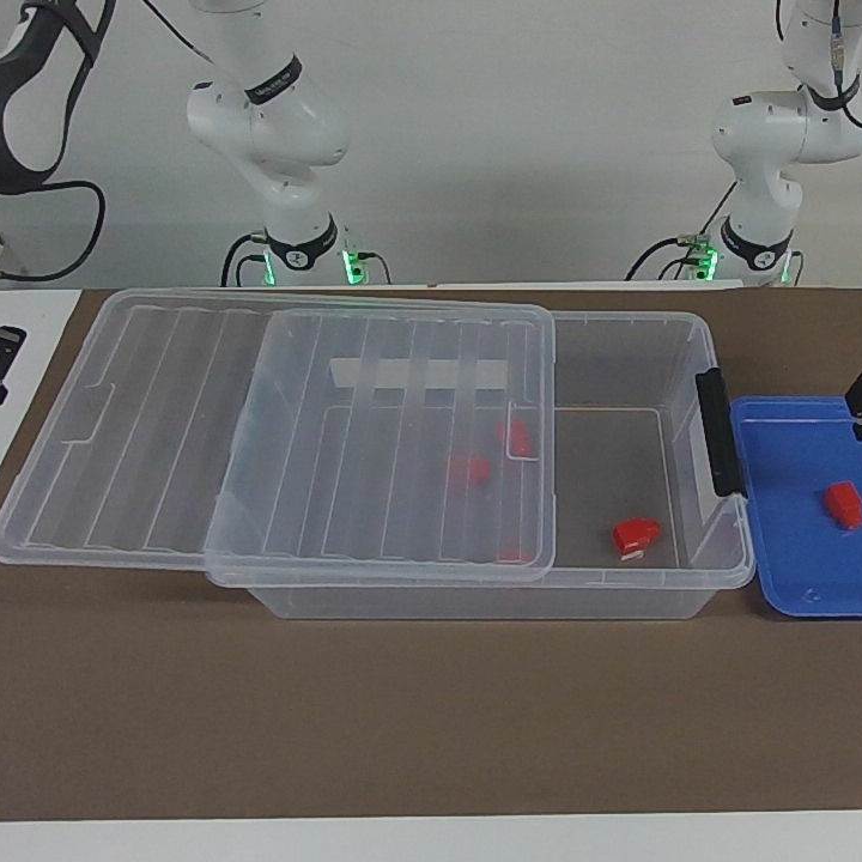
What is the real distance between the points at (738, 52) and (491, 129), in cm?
55.9
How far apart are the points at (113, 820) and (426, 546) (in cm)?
44.1
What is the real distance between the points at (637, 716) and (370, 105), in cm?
140.2
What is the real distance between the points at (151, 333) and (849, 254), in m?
1.798
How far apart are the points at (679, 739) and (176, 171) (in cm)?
167.2
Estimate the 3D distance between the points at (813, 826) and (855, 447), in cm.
51.6
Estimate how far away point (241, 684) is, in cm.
85.9
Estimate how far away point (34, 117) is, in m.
0.597
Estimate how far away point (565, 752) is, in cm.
82.2
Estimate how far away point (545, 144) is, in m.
1.735
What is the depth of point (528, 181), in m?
1.811
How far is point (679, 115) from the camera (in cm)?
168.3
